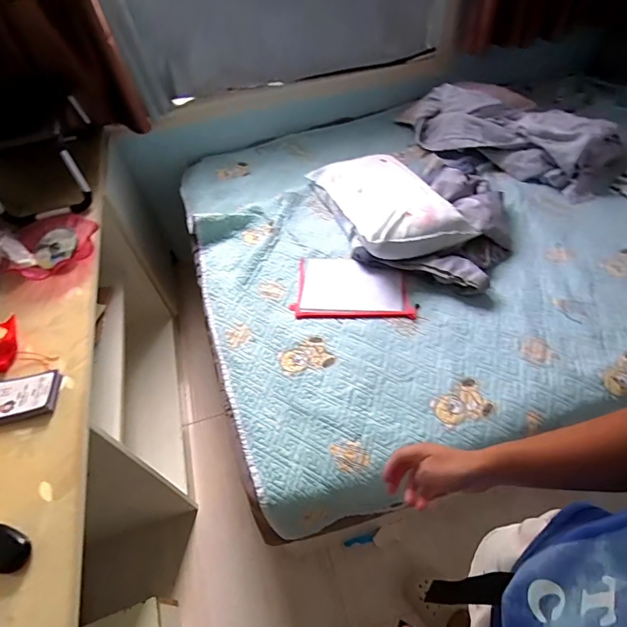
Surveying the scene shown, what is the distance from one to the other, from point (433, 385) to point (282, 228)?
2.486ft

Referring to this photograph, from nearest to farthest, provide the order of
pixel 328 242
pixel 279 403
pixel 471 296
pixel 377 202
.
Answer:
1. pixel 279 403
2. pixel 471 296
3. pixel 377 202
4. pixel 328 242

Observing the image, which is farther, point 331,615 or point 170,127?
point 170,127

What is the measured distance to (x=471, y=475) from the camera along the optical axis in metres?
0.466

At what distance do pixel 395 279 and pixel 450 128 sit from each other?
0.718m

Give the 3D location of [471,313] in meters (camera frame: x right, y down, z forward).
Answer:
(0.443, 0.001, 1.111)

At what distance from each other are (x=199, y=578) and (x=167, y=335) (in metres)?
0.895

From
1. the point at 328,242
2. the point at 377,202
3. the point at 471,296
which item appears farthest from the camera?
the point at 328,242

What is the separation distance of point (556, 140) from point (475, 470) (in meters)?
1.323

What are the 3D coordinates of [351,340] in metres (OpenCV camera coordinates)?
(0.107, 0.074, 1.107)

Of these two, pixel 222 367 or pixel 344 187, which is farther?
pixel 344 187

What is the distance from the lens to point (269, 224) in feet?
4.753

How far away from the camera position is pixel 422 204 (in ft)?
3.997

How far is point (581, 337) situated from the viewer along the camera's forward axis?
102.8cm

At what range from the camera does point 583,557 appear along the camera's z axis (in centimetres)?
30.2

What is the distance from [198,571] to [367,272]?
1030 mm

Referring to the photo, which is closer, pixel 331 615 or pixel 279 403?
pixel 279 403

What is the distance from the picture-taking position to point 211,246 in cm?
140.2

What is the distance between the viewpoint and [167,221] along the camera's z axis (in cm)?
189.6

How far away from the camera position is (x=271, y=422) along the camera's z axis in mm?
980

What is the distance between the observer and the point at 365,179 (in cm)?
138.2

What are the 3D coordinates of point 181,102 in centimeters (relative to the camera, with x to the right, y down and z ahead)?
(-51.6, -82.6, 165.6)

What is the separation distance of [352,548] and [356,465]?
49.0 centimetres
